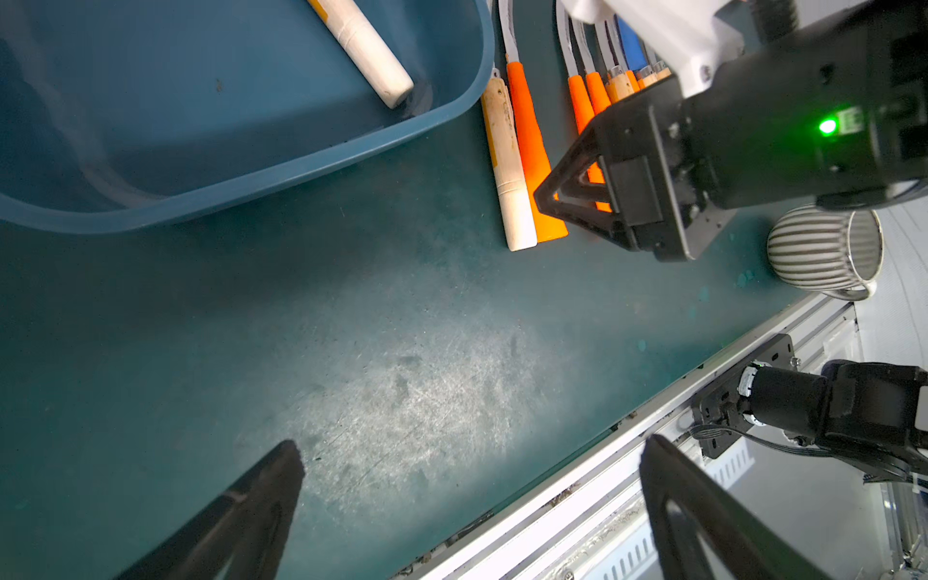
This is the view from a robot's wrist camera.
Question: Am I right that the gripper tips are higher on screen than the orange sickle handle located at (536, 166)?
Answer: no

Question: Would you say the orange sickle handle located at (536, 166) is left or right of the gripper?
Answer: right

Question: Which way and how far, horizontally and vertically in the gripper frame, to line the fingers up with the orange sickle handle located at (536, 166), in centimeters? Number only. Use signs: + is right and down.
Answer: [6.3, -4.8]

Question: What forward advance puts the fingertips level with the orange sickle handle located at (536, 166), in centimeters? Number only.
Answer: 22.1

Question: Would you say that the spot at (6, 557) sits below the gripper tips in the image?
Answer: yes

